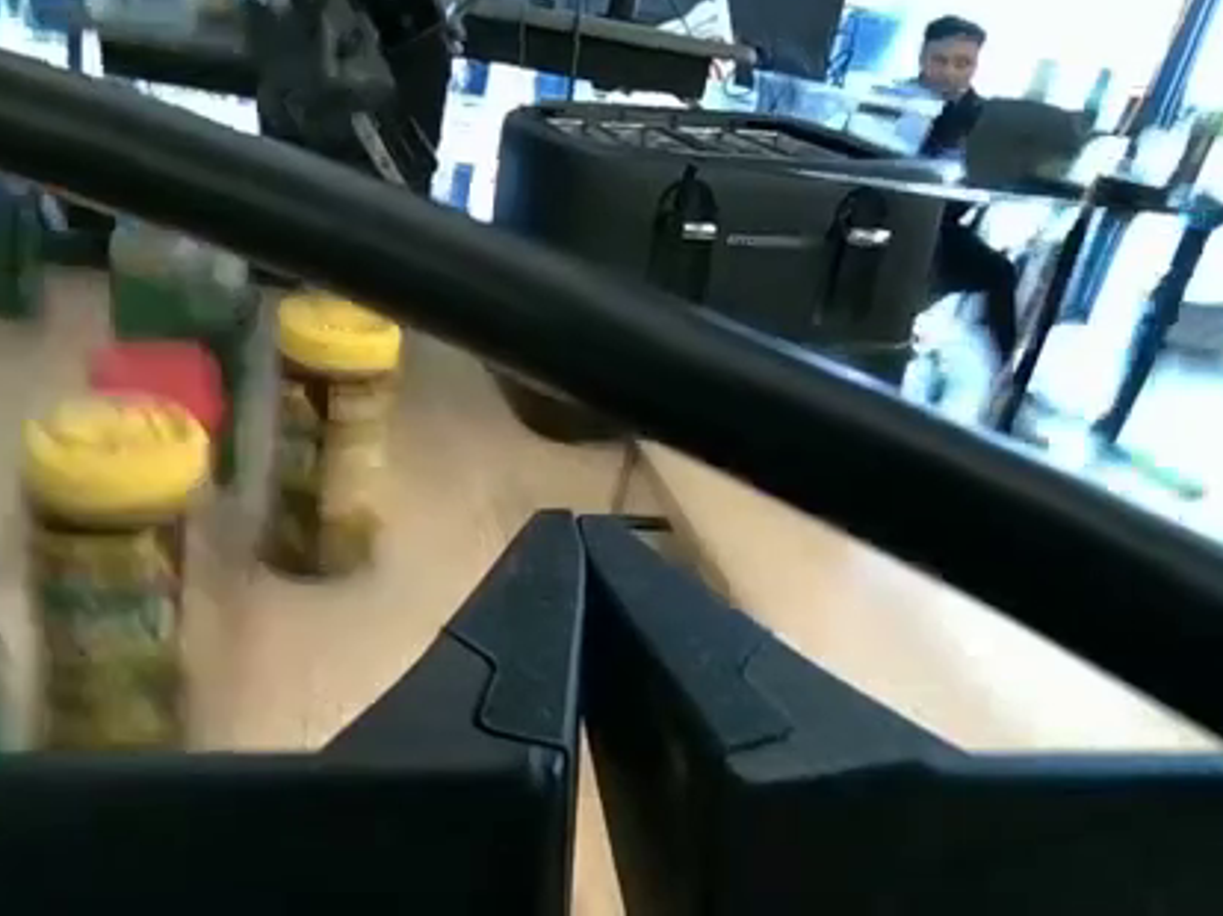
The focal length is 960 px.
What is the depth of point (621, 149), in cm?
51.0
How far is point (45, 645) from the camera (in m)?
0.27
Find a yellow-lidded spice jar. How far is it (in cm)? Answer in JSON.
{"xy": [119, 447], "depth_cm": 24.8}
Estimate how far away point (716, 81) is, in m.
1.13
